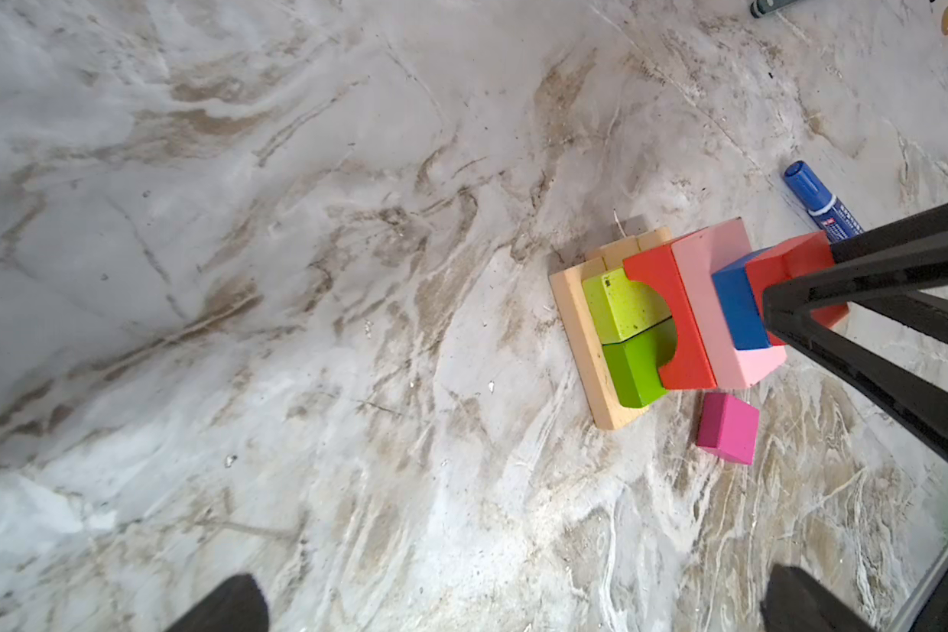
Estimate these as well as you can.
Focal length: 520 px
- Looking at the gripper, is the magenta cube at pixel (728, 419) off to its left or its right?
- right
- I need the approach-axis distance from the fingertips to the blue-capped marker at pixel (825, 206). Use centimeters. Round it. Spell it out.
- twenty-eight centimetres
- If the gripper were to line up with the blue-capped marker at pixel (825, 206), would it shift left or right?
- right
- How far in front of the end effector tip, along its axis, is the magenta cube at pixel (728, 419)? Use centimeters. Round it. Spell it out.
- seventeen centimetres
